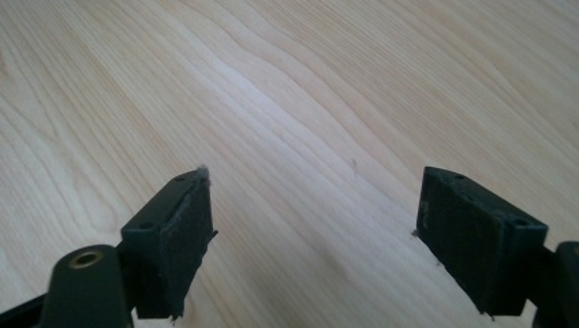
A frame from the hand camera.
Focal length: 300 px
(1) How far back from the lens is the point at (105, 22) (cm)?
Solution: Approximately 17.4 centimetres.
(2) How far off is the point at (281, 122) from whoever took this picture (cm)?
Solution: Around 16.1 centimetres.
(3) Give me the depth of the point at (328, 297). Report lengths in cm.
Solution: 12.9 centimetres from the camera.
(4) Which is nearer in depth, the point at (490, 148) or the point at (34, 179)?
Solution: Should be the point at (34, 179).
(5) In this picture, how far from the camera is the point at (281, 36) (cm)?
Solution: Somewhere near 18.7 centimetres.
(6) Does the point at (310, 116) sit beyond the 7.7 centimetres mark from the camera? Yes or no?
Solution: Yes
